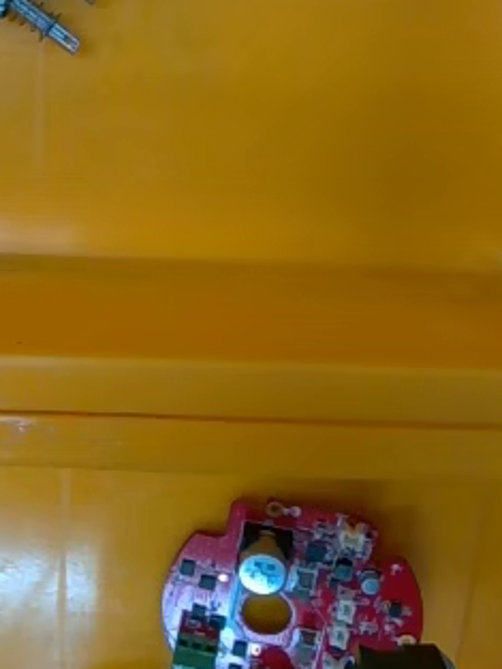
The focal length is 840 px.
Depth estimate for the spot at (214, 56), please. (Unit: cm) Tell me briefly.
Measured from the camera, the spot at (214, 56) is 23.9 centimetres away.
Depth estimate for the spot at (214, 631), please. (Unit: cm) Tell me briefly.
Measured from the camera, the spot at (214, 631) is 30.9 centimetres away.
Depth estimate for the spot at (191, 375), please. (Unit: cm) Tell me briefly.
Measured from the camera, the spot at (191, 375) is 20.7 centimetres away.
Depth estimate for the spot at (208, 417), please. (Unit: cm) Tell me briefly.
Measured from the camera, the spot at (208, 417) is 21.2 centimetres away.
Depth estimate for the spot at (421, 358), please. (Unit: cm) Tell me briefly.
Measured from the camera, the spot at (421, 358) is 21.8 centimetres away.
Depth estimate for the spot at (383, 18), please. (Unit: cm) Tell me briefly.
Measured from the camera, the spot at (383, 18) is 24.1 centimetres away.
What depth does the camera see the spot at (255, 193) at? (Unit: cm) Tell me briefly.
The range from the camera to the spot at (255, 193) is 25.7 centimetres.
